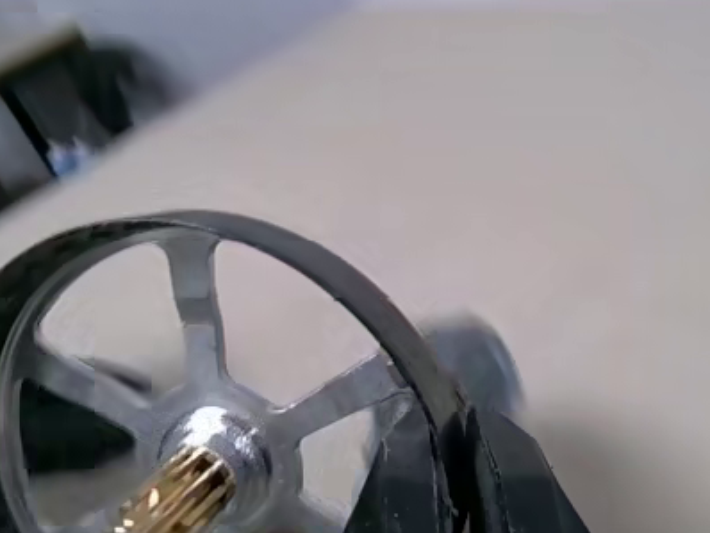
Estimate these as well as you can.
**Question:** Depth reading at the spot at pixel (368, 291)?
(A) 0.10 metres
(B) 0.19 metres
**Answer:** A

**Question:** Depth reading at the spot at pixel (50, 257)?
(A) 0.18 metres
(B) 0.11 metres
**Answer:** B

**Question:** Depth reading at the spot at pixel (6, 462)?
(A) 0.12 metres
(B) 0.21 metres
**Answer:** A

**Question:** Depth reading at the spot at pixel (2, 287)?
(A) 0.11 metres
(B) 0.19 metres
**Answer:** A

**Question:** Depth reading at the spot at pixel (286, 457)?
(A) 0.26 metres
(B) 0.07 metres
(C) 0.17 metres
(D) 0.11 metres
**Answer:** D

